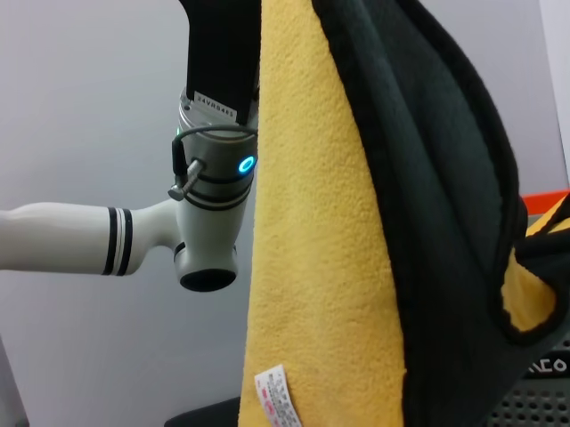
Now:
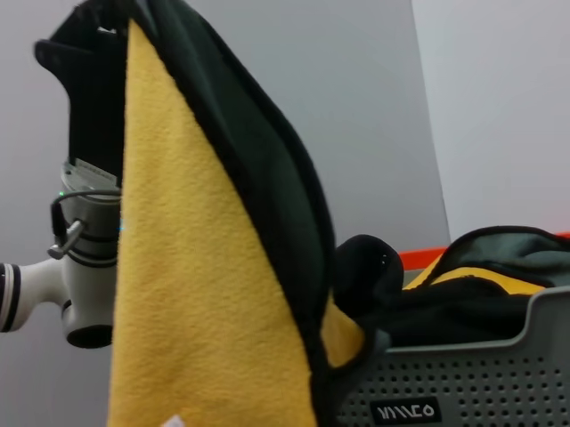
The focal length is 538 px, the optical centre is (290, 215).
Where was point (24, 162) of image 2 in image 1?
[124, 112]
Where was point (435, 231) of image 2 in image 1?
[550, 174]
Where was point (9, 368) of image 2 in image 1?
[120, 312]
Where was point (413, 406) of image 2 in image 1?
[542, 360]
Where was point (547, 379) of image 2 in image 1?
out of view
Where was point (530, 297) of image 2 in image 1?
out of view
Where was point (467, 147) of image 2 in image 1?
out of view
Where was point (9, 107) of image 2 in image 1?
[107, 57]
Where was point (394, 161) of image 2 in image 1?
[506, 97]
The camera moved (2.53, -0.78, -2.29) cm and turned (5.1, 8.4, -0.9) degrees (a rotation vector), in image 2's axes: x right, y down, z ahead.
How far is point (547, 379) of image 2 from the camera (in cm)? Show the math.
Same point in image 1: out of view, so can't triangulate
Estimated depth ≈ 40.2 cm
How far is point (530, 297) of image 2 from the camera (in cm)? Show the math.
Same point in image 1: out of view, so can't triangulate
Estimated depth ≈ 41.4 cm
